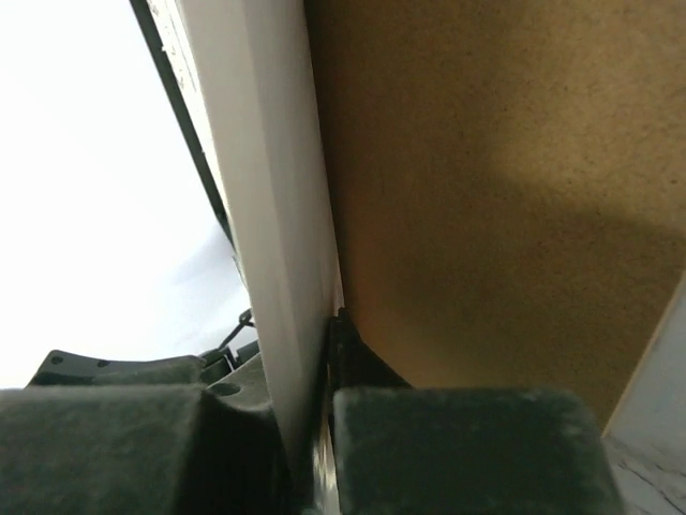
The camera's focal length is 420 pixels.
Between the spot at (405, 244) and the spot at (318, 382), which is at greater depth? I'd go with the spot at (405, 244).
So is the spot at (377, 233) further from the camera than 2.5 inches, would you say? Yes
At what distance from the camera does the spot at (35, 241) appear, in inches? 26.0 inches or so.
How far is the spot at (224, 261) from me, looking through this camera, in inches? Around 31.7 inches.
